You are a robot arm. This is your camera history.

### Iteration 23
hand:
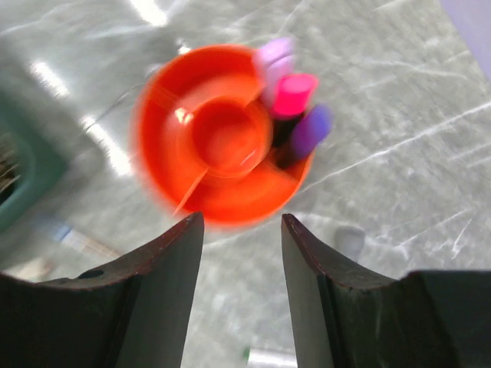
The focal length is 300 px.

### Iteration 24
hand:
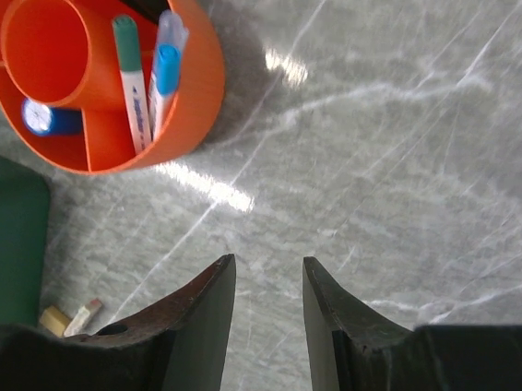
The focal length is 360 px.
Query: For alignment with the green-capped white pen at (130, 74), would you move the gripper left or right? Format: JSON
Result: {"value": "left"}
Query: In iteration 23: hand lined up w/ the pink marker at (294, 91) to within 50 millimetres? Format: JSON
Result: {"value": true}
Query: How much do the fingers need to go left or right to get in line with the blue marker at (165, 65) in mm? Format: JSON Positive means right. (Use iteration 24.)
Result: {"right_mm": -58}
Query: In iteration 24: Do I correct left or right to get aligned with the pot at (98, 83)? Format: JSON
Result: {"value": "left"}
